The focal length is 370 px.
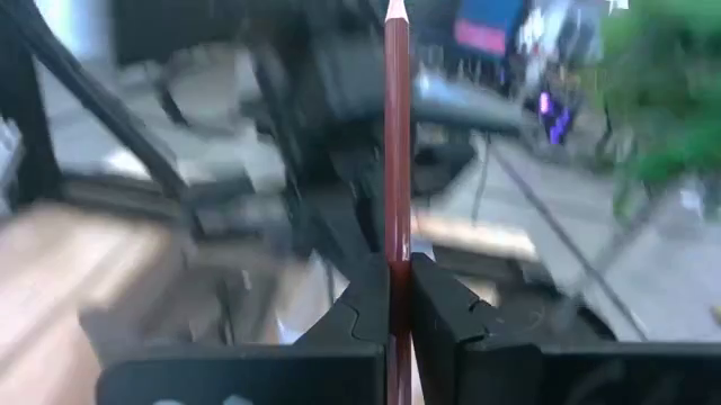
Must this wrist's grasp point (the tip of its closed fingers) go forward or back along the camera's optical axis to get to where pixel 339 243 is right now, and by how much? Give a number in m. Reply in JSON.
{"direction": "forward", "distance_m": 0.107}

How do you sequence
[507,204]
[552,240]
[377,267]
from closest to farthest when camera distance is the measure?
[377,267] → [552,240] → [507,204]

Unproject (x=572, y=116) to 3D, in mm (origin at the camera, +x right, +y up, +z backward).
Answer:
(2422, 964, -4140)

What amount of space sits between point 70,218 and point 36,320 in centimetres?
17.2

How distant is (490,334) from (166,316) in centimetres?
40.0

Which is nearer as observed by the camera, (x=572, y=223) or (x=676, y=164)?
(x=676, y=164)

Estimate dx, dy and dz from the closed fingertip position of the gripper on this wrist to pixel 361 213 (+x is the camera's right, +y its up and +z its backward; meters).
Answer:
(-0.009, 0.012, -0.108)

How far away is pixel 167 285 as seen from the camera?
41.7cm

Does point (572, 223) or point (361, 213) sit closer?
point (361, 213)

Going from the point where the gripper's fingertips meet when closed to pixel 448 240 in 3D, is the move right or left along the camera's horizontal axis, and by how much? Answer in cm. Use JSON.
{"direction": "right", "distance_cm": 13.9}

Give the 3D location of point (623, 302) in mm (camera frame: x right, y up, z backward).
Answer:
(1464, -551, -2019)

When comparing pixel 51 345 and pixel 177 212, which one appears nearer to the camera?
pixel 51 345

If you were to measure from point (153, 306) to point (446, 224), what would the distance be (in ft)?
1.519

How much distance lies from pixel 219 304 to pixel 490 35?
736mm

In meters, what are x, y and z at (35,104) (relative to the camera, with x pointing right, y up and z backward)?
(-0.382, 0.116, -0.435)

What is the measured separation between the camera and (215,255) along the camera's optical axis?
1.559 feet

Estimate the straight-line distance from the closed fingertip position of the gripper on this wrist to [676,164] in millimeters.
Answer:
233

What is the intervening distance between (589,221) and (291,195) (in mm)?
3173

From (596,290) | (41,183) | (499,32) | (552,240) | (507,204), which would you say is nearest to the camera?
(41,183)

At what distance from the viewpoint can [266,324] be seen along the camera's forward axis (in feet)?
1.316

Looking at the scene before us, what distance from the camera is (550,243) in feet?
7.923

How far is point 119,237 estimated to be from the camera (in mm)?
466

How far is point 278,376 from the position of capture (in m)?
0.037

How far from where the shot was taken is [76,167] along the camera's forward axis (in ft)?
1.749

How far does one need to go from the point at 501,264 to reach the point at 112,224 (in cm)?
56.0

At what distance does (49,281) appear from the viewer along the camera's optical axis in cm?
38.6

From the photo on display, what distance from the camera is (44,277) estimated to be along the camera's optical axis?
391mm
